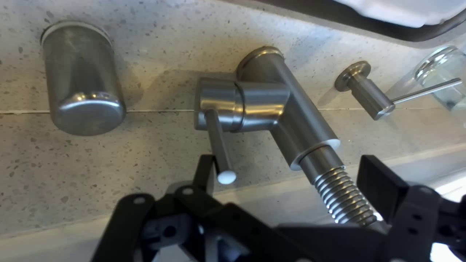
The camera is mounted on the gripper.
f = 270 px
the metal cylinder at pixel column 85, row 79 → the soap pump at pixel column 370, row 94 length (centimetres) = 31.9
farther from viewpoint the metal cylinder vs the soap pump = soap pump
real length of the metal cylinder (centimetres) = 7.7
